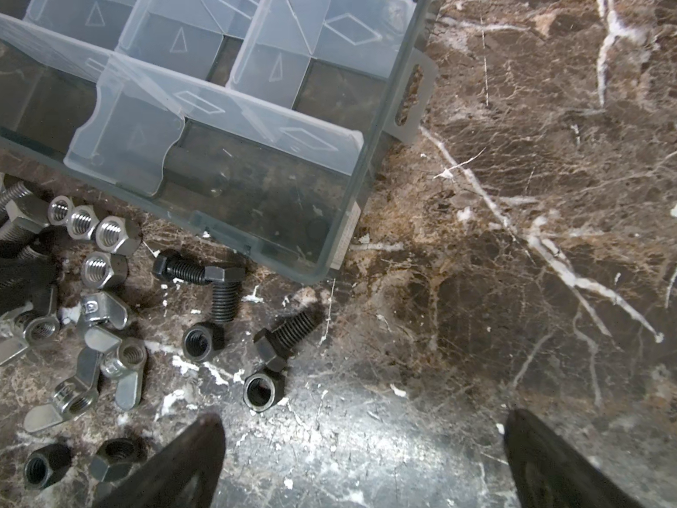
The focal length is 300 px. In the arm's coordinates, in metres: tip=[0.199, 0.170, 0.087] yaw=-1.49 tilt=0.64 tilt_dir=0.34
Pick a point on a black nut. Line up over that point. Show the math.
Black nut: at (263, 390)
Going straight down, the gripper lands at: (389, 373)
Offset right in the image ≈ -0.078 m
Offset up in the image ≈ -0.012 m
Image right, in the arm's axes = (cos(yaw), sin(yaw)) = (cos(-1.49), sin(-1.49)) = (0.081, -0.997)
Image up, in the arm's axes = (-sin(yaw), cos(yaw)) = (0.997, 0.081)
Move = offset right · image right + offset up · image up = -0.078 · (0.081, -0.997) + (-0.012) · (0.997, 0.081) = (-0.018, 0.077) m
New position = tip + move = (0.199, 0.170) + (-0.018, 0.077) = (0.181, 0.247) m
Length of the move = √((-0.018)² + 0.077²) = 0.079 m
Already lined up (within 0.02 m)? 0.079 ≥ 0.02, so no
